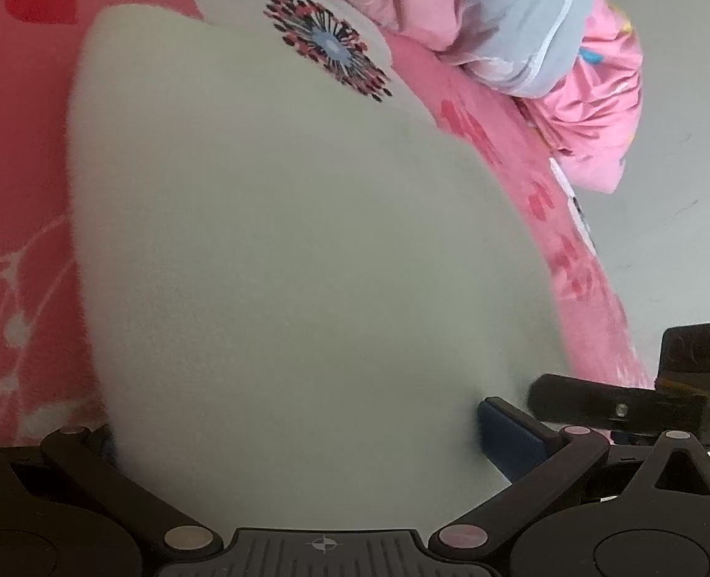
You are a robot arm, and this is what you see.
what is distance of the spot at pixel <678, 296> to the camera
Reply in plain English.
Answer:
The spot at pixel <678, 296> sits about 132.4 centimetres away.
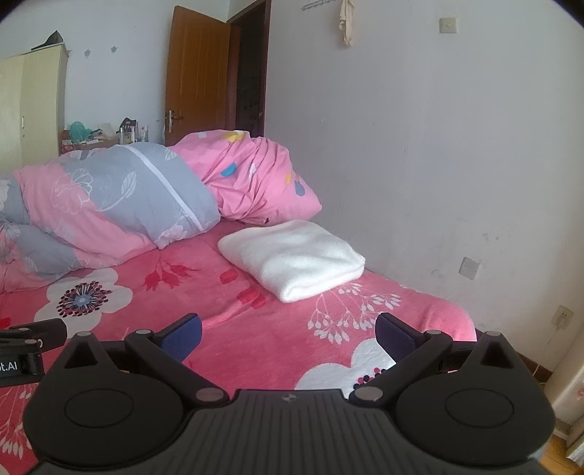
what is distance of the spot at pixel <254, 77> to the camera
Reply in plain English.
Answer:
The spot at pixel <254, 77> sits about 217.2 centimetres away.
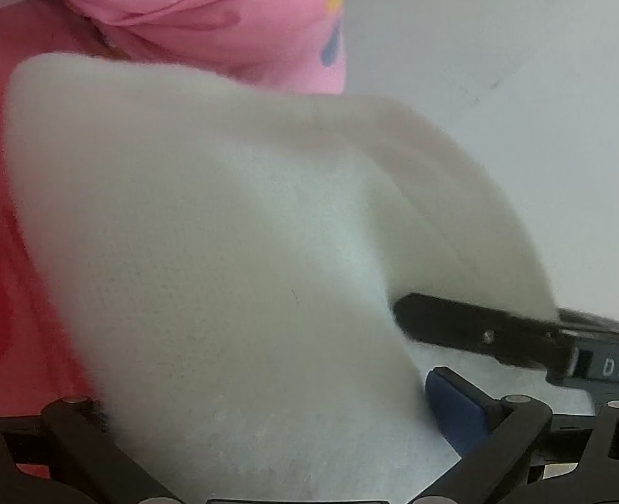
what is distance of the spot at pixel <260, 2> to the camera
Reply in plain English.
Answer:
The spot at pixel <260, 2> sits about 27.7 centimetres away.
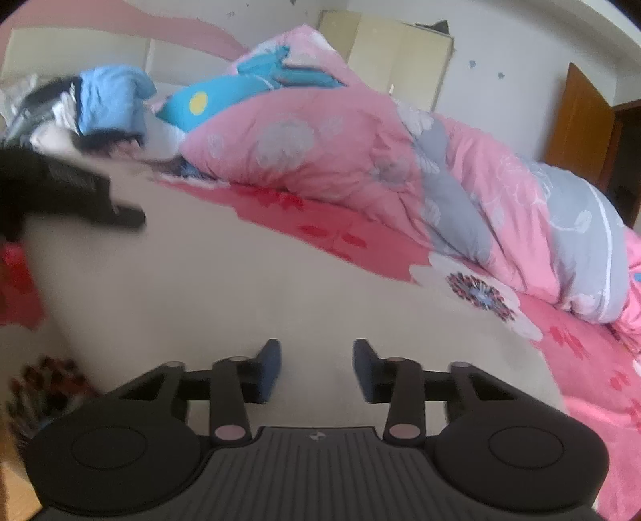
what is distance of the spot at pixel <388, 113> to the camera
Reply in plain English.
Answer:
The spot at pixel <388, 113> sits about 48.6 centimetres away.
